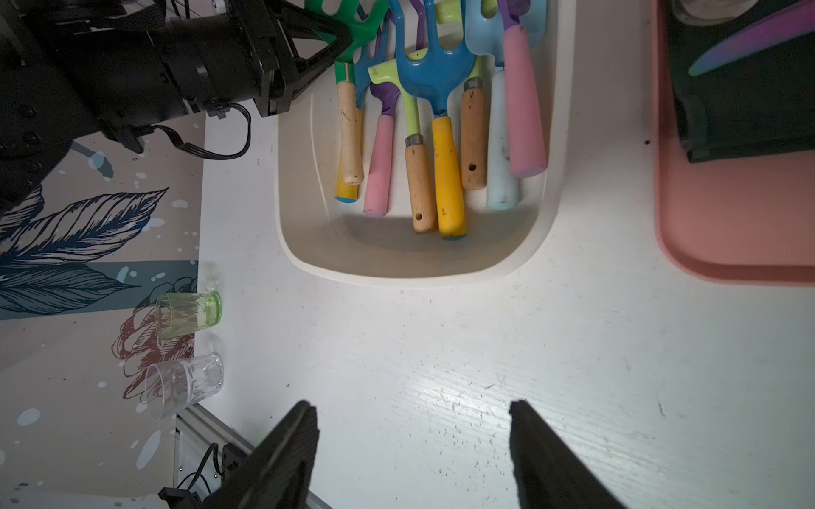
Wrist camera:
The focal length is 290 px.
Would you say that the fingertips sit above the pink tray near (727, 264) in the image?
No
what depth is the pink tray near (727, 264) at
Approximately 18.1 cm
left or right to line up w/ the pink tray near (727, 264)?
Right
